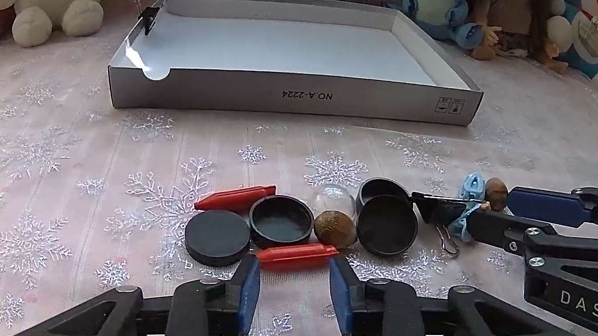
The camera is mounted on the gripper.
Query: Check this for me: is the black disc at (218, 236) wider than 6.8 cm? Answer yes or no.
Result: no
Query: to bring the black disc to the grey cardboard tray at (215, 50), closer to camera or farther from camera?
Result: farther
Query: To head to the grey cardboard tray at (215, 50), should the black disc move down or up in the image?
Result: up
